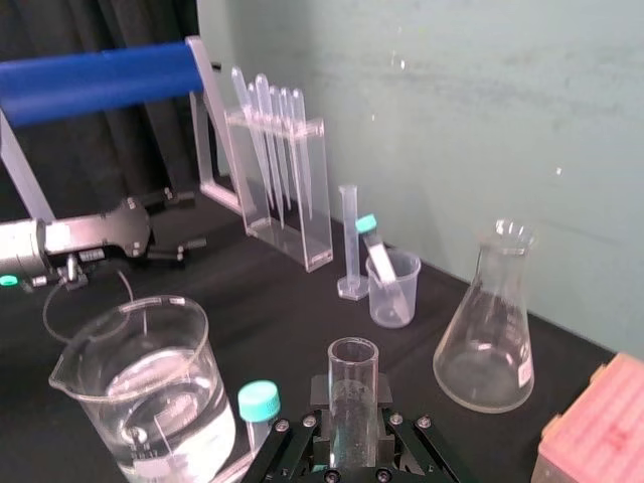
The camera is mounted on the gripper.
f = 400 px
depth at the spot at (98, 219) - 16.0 in
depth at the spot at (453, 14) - 25.1 in
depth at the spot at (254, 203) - 24.5 in
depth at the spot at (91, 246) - 15.2 in
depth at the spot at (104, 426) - 9.6 in
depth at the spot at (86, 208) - 43.5 in
